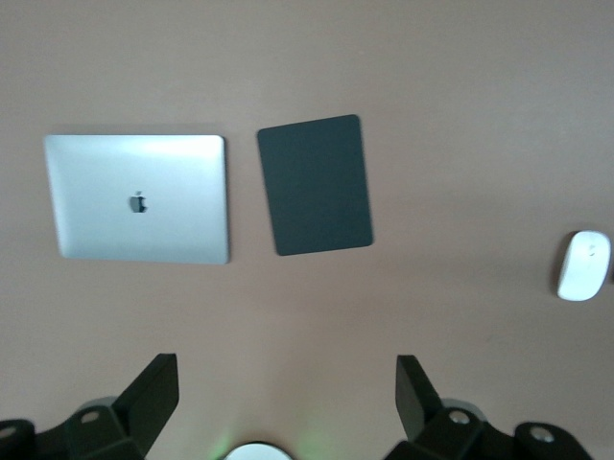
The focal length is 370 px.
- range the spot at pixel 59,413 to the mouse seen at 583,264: 99.0 centimeters
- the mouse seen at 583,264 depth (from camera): 56.5 centimeters
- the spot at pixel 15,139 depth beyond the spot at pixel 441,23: 9.3 centimeters
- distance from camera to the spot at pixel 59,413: 73.9 centimeters
